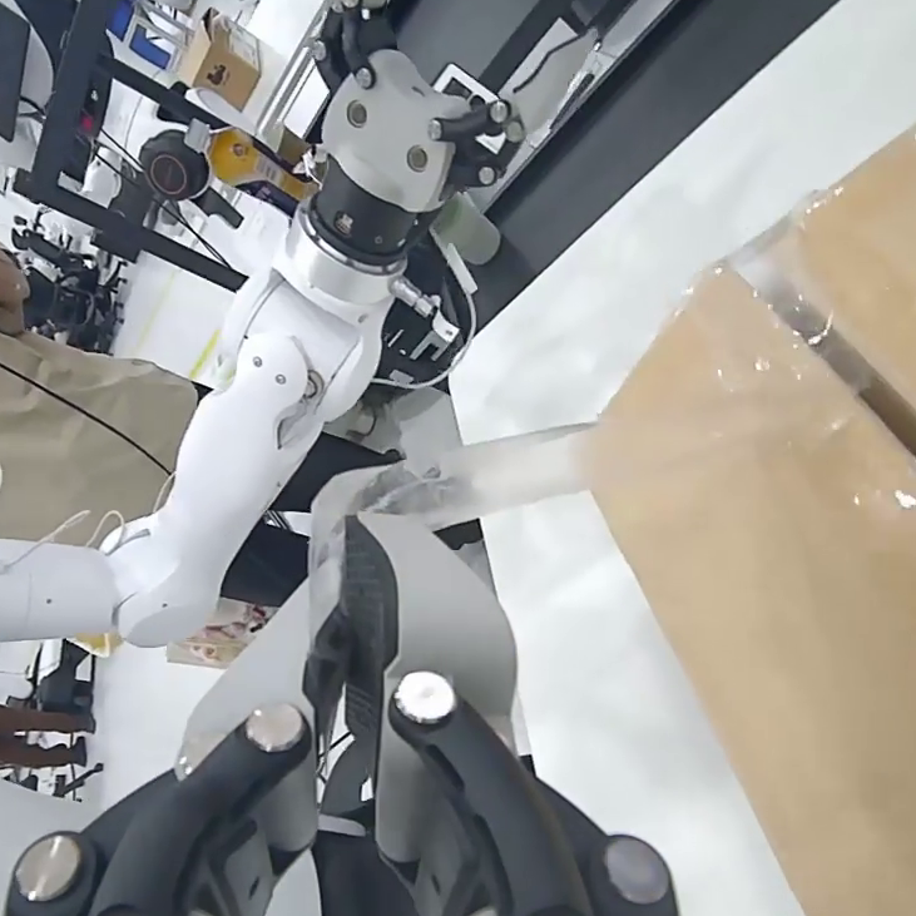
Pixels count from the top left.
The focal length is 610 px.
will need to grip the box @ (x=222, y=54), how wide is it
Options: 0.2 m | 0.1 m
0.2 m
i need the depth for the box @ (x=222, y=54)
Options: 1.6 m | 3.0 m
1.6 m
